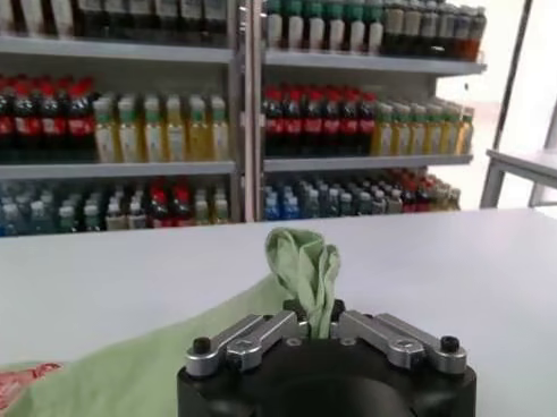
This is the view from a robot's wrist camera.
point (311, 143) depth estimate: 136 centimetres
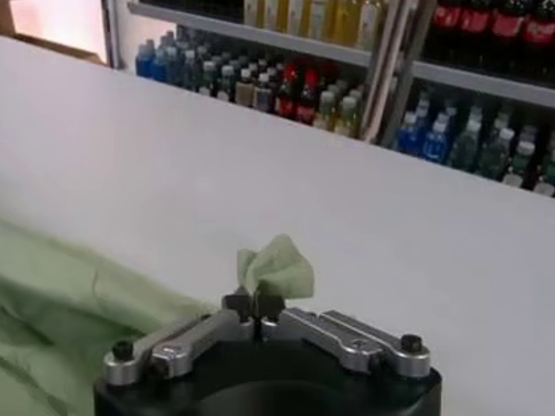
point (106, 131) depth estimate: 57 centimetres
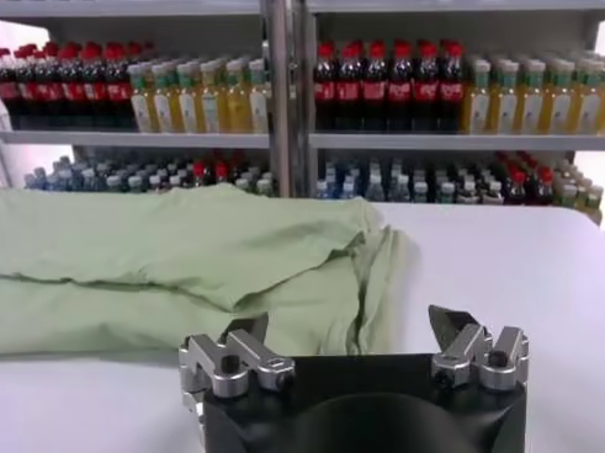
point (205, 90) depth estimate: 121 centimetres
